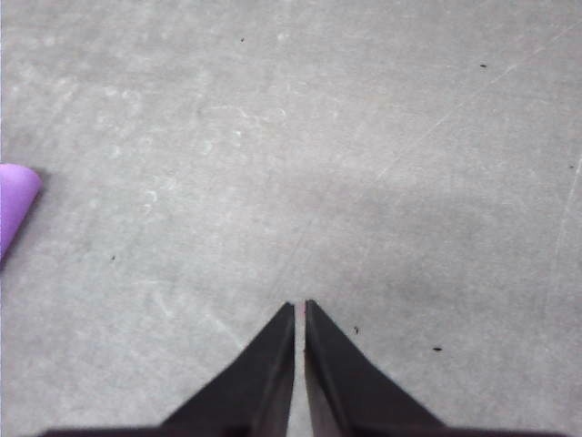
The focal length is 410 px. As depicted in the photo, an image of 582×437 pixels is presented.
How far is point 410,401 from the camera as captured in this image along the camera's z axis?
7.4 cm

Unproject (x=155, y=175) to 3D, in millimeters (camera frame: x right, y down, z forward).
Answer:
(-122, -36, 351)

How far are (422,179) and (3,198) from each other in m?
0.325

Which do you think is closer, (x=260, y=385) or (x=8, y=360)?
(x=260, y=385)

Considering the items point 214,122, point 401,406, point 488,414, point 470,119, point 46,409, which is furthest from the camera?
point 214,122

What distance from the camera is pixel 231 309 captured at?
0.971 feet

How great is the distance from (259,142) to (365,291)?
15.5 cm

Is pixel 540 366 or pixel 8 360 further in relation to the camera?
pixel 8 360

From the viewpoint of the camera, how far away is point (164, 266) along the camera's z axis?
316mm

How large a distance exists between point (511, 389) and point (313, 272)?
0.474ft

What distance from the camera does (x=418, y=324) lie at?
277 mm

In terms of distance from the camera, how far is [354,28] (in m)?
0.393

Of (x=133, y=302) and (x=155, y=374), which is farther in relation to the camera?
(x=133, y=302)

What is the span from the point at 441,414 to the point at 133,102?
1.179ft

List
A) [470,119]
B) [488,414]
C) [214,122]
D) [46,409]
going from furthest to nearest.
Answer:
[214,122] → [470,119] → [46,409] → [488,414]

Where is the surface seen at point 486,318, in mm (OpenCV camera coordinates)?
(124, 67, 273)

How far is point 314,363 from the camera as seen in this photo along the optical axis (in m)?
0.095

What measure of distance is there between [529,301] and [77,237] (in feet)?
1.117

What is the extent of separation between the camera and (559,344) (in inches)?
10.30

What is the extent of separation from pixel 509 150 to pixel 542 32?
0.131 metres

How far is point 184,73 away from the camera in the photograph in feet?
1.296

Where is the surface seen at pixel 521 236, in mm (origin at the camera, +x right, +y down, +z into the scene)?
(158, 13, 293)

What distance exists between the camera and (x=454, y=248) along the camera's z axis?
29.5cm
